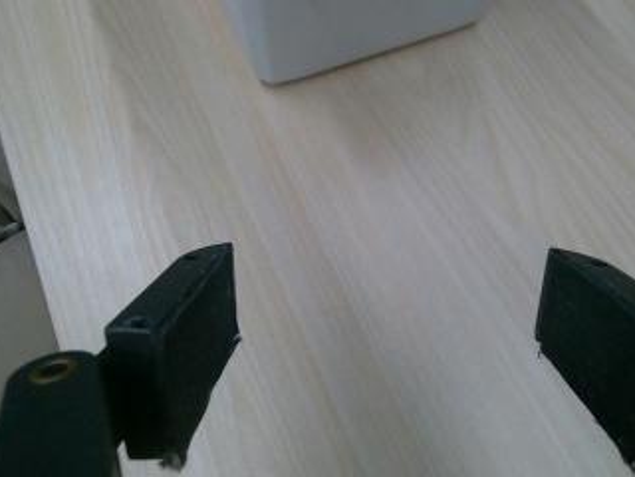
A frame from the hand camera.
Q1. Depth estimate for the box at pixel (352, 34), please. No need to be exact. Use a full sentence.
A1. In camera coordinates, the box at pixel (352, 34) has a depth of 24 cm.

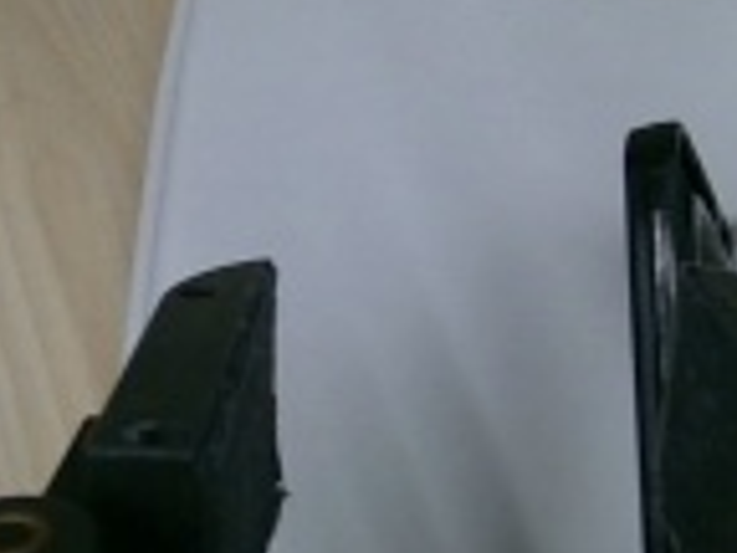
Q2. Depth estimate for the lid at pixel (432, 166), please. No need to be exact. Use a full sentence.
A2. In camera coordinates, the lid at pixel (432, 166) has a depth of 18 cm.

